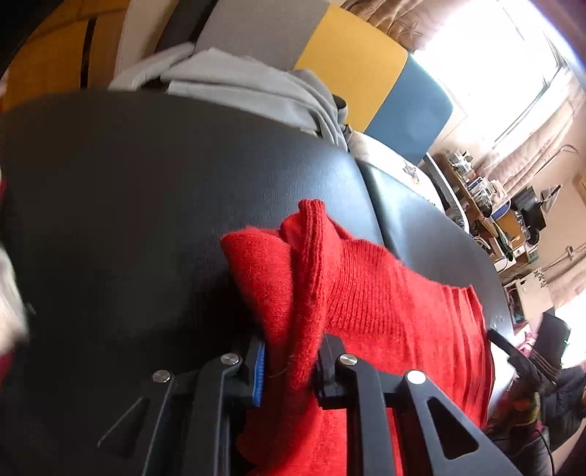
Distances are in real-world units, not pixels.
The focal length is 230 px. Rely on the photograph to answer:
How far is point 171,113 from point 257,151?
0.142m

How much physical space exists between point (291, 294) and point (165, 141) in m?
0.232

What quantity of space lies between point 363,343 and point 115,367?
0.586 feet

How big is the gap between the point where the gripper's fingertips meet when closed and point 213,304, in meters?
0.061

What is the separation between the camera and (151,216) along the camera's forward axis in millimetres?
166

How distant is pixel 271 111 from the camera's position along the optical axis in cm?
47.5

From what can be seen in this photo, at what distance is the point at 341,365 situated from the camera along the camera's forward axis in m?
0.079

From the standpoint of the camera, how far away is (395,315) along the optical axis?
0.174 m

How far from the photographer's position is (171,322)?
0.451ft

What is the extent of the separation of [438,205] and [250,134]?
2.768 ft

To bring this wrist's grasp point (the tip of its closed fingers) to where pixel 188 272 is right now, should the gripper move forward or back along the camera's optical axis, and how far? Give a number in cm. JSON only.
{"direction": "forward", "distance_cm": 3.0}

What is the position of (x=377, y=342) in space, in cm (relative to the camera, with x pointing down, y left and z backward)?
(6.9, -6.9, -15.7)

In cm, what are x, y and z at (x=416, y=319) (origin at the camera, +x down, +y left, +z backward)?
(6.2, -12.3, -18.6)

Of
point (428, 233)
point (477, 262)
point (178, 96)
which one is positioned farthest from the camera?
point (477, 262)

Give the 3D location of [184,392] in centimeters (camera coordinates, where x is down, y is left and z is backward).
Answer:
(5.0, 3.8, -6.6)

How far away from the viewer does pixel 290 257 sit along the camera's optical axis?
131 millimetres

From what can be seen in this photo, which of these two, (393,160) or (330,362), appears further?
(393,160)

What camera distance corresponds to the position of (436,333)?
19.6 cm

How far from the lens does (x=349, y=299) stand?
16.7cm

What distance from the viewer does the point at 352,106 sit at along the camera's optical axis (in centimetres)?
70.8

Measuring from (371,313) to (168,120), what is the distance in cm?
32.5

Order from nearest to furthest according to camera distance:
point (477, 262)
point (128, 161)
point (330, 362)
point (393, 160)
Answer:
point (330, 362) → point (128, 161) → point (477, 262) → point (393, 160)

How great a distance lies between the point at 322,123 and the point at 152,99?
0.467 metres

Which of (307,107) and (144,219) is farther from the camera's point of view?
(307,107)

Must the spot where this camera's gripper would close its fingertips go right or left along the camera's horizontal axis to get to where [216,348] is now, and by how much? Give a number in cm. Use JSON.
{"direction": "left", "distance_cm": 5.0}

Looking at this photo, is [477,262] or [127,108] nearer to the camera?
[127,108]

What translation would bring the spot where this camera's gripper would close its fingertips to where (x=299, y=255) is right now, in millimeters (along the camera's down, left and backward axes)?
(-34, -7, -4)
